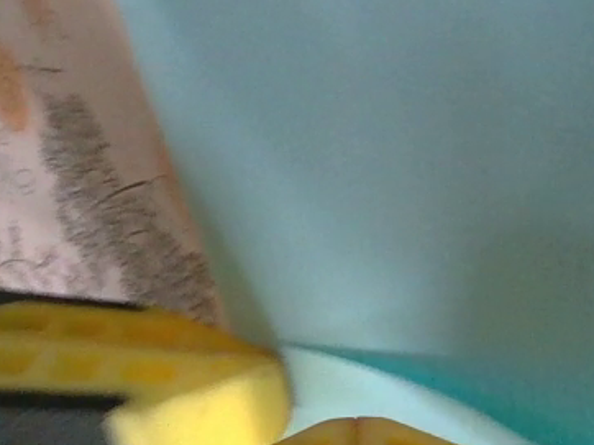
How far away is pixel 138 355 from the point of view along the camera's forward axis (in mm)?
121

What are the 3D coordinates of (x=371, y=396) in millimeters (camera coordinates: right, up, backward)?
(14, -31, -116)

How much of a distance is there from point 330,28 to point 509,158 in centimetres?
3.4

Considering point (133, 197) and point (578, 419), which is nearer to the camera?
point (578, 419)

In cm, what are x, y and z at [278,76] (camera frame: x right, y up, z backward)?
(-0.3, 2.4, -10.7)

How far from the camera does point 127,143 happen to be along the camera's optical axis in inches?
6.10

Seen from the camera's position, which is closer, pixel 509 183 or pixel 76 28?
pixel 509 183

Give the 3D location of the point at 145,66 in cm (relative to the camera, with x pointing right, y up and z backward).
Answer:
(-3.2, 3.3, -13.7)

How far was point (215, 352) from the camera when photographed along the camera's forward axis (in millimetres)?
128

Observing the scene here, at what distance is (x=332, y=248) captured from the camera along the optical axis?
4.36 inches

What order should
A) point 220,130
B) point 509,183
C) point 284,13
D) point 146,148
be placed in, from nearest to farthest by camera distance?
point 509,183 < point 284,13 < point 220,130 < point 146,148

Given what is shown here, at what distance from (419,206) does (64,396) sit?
0.06 meters

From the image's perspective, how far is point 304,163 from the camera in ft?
0.36

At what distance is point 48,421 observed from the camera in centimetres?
10.1

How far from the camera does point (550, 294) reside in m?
0.08

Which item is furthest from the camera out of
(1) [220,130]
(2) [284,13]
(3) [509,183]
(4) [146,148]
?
(4) [146,148]

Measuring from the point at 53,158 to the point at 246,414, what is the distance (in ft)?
0.35

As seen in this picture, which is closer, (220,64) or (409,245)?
(409,245)

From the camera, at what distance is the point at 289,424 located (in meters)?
0.14

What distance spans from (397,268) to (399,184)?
0.046ft

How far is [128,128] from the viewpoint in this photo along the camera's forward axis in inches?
5.97

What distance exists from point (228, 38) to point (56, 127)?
0.289 ft
